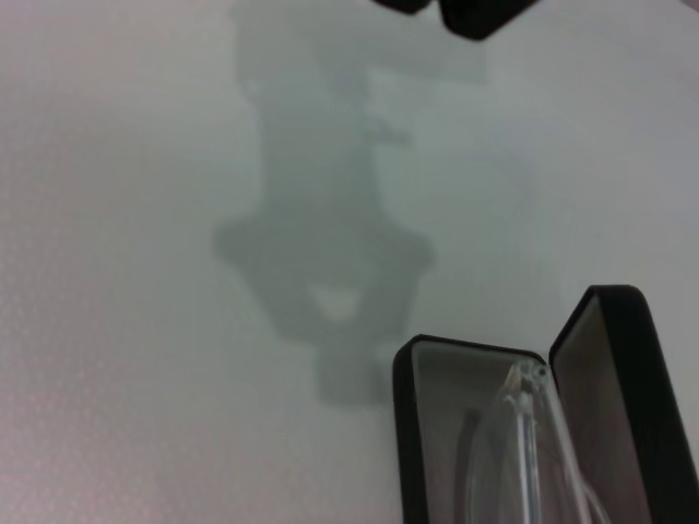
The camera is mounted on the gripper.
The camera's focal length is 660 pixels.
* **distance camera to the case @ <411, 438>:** 23.2 cm
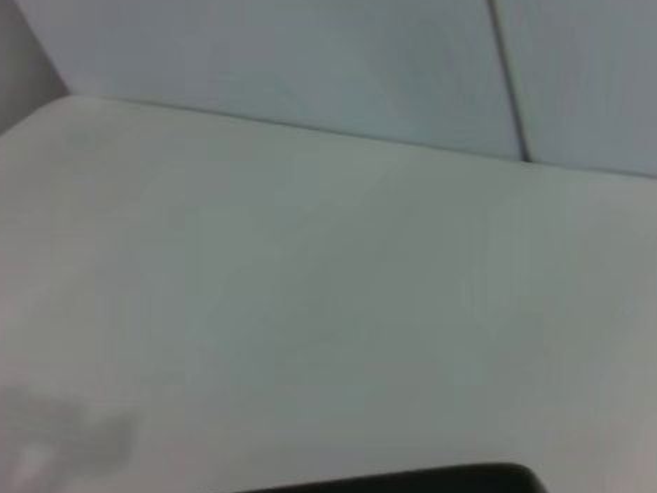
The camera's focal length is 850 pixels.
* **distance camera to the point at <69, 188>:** 54.3 cm
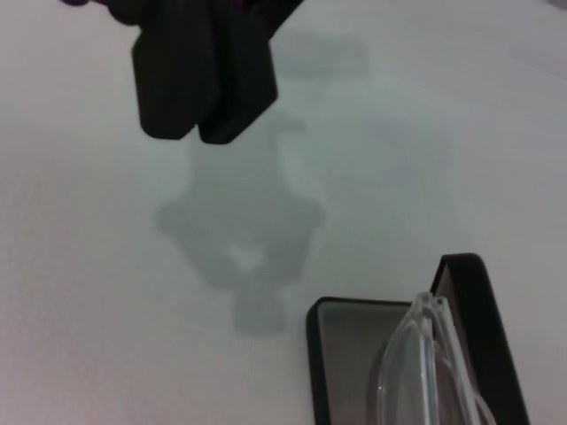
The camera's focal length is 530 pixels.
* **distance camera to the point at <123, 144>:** 28.8 cm
